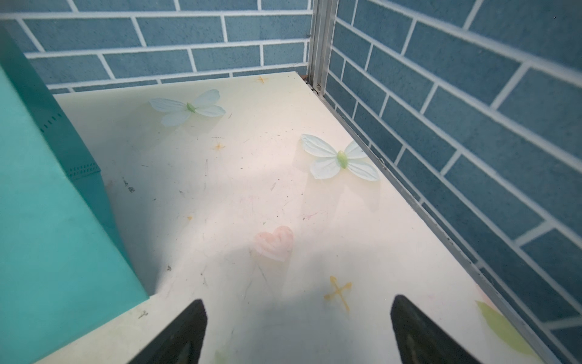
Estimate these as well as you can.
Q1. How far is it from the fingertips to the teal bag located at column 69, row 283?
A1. It measures 12.2 cm.

